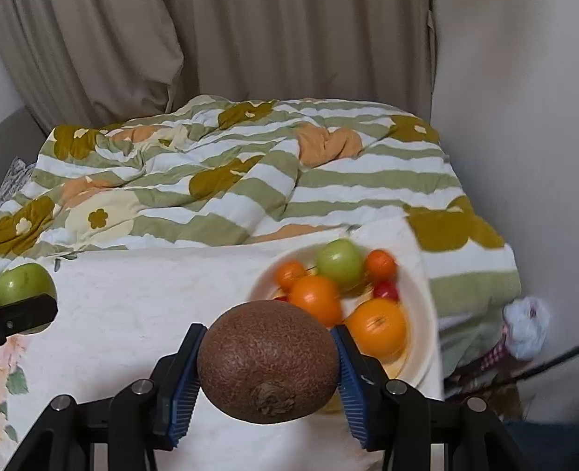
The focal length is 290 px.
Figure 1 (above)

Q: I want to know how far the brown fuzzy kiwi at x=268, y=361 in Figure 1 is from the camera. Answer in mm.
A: About 84 millimetres from the camera.
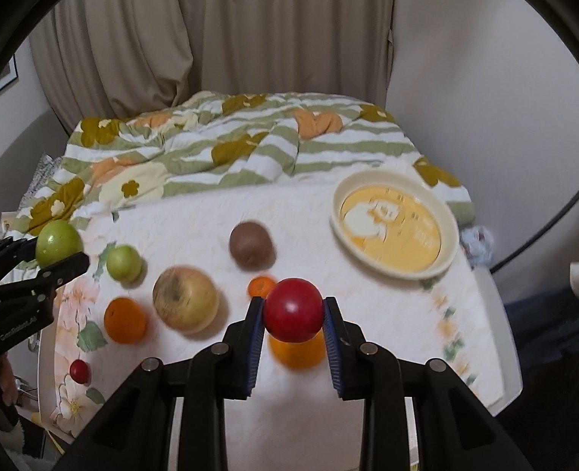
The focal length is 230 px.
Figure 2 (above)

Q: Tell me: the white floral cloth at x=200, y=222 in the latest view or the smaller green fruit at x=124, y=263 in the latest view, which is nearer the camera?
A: It's the smaller green fruit.
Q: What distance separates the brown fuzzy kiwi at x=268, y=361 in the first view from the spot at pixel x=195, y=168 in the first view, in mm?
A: Straight line: 814 millimetres.
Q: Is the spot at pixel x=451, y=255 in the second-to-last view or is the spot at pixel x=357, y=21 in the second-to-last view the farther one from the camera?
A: The spot at pixel x=357, y=21 in the second-to-last view is further away.
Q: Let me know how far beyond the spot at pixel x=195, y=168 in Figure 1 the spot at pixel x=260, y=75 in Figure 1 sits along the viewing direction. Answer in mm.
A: Something like 406 millimetres.
